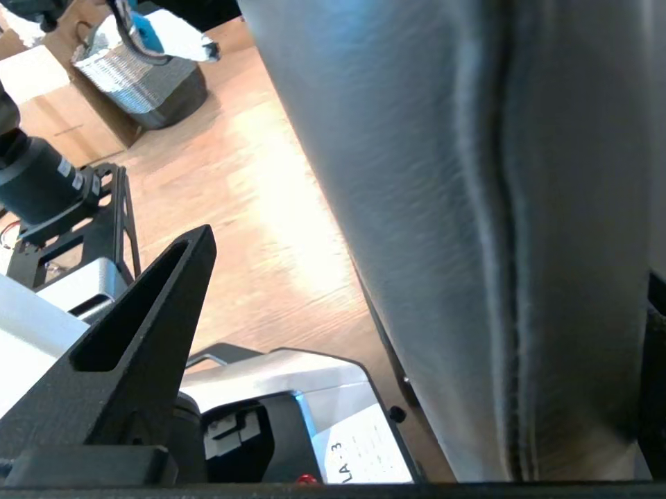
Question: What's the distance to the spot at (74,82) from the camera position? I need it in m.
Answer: 1.496 m

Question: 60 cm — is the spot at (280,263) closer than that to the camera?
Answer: no

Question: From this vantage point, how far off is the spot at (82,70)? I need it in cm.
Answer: 151.3 cm

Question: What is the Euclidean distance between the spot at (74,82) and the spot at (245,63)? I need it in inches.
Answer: 31.5 in

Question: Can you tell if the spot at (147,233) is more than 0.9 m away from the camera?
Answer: yes

